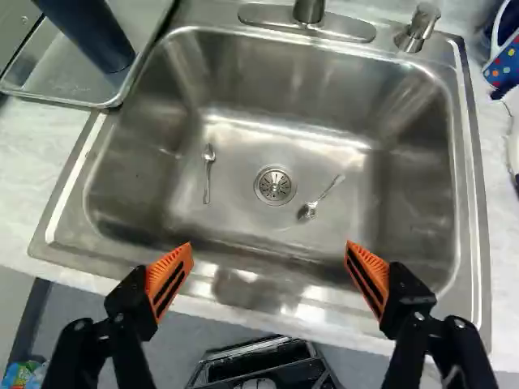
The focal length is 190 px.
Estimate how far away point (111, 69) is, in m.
0.326
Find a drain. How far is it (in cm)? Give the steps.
Location: (274, 188)
Opposite edges: (262, 169), (285, 203)
Apparent size = √((285 - 262)² + (203 - 169)²) = 41 px
Physical size ≈ 10.9 cm
Distance = focal length · physical size / apparent size = 190 · 10.9 / 41 = 50.5 cm
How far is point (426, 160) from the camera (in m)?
0.357
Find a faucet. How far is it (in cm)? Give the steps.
Location: (409, 40)
Opposite edges: (411, 22), (429, 36)
Apparent size = √((429 - 411)² + (36 - 22)²) = 23 px
Physical size ≈ 3.9 cm
Distance = focal length · physical size / apparent size = 190 · 3.9 / 23 = 32.2 cm
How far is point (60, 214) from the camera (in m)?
0.272
